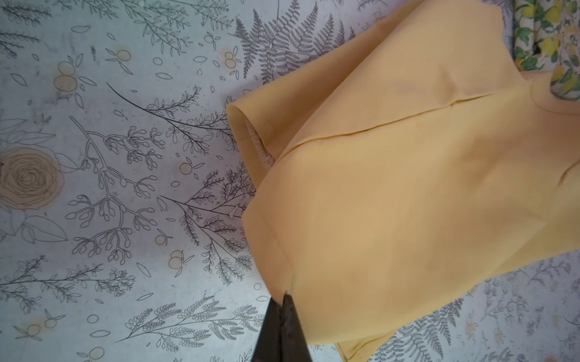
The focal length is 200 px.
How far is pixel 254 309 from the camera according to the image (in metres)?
0.17

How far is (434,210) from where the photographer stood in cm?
15.0

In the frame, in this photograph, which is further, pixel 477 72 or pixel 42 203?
pixel 477 72

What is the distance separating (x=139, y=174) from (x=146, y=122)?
3.7 cm

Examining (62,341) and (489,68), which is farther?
(489,68)

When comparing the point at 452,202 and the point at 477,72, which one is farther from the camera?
the point at 477,72

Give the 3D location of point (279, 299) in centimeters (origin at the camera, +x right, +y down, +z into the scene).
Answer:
(-0.1, 4.5, 8.7)

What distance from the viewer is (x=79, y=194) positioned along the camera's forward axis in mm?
139

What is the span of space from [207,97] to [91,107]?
7.8 centimetres

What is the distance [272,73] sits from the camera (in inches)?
7.17

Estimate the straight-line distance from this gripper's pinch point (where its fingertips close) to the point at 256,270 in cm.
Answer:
8.2

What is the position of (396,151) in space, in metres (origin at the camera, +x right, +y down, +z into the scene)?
(0.075, -0.022, 0.134)

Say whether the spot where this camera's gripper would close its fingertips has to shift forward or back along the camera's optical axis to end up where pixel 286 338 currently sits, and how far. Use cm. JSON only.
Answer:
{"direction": "back", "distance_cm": 2.8}

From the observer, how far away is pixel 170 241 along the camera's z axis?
15.4 centimetres

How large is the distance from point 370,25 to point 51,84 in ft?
0.92

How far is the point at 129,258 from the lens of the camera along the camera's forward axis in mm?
146

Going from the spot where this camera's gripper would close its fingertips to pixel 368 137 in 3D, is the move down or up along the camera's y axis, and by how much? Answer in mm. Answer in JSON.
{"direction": "up", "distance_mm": 80}

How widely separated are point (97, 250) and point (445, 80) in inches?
11.39

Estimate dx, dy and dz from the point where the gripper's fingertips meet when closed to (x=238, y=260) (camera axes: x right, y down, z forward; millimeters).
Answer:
(-37, 6, 74)

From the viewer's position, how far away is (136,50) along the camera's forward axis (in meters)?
0.15

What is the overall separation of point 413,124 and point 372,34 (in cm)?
11.7

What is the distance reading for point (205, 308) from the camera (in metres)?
0.16

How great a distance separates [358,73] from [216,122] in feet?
0.37

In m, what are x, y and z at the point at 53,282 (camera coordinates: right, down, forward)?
(-0.151, 0.058, 0.133)

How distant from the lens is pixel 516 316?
0.28 metres
